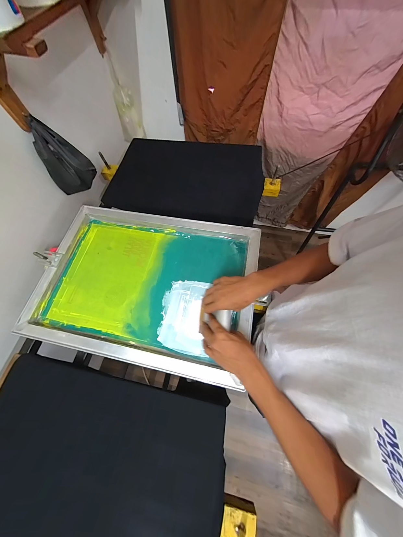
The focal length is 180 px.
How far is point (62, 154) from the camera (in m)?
0.62
